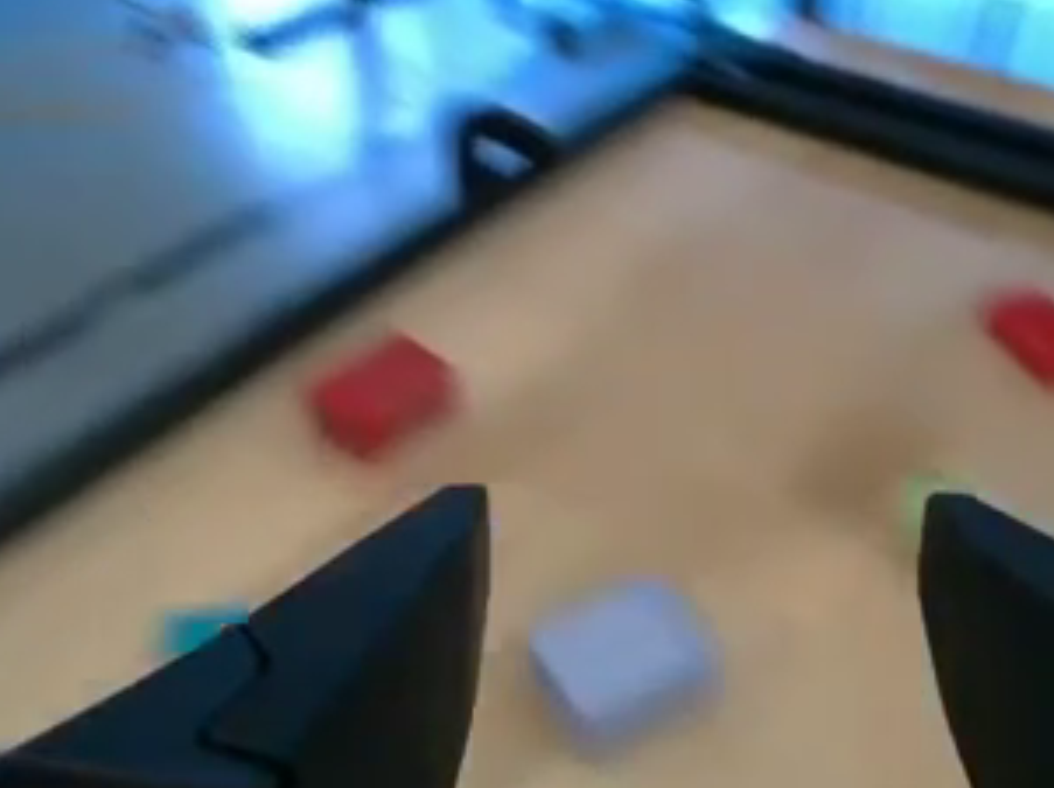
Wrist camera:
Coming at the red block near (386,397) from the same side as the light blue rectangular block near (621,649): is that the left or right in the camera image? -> right
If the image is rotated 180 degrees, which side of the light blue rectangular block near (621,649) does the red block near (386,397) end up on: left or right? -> right
